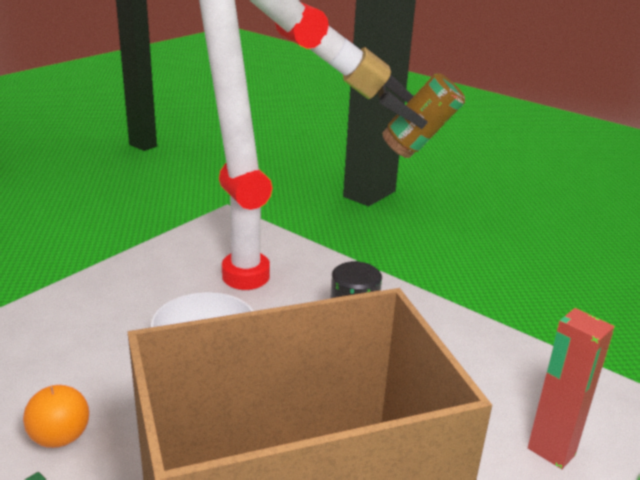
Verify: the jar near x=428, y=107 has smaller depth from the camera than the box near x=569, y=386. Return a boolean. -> False
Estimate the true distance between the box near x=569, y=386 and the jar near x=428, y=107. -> Roughly 0.56 m
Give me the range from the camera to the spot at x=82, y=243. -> Roughly 3.11 m
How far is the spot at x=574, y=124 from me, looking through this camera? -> Roughly 4.74 m
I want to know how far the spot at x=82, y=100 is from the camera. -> Roughly 4.72 m
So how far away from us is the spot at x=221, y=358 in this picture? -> Roughly 0.76 m
